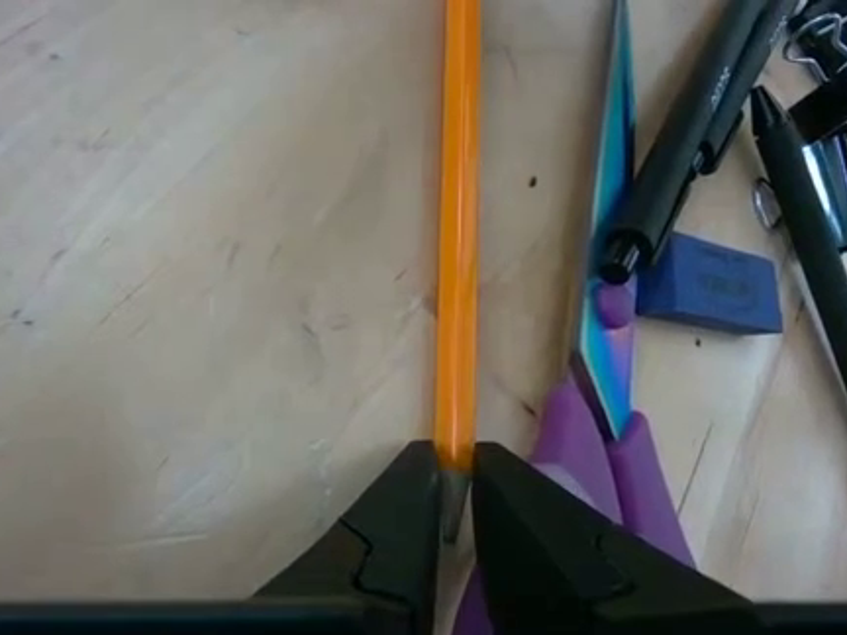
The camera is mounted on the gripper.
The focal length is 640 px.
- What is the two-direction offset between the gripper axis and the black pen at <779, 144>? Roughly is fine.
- 4 inches right and 2 inches up
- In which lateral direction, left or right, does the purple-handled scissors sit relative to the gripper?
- right
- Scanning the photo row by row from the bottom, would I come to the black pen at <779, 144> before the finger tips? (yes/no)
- no
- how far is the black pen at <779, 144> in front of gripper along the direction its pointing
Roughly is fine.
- about 4 inches
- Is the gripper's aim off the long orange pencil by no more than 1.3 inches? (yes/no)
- no
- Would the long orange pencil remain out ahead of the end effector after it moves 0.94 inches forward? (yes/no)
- yes
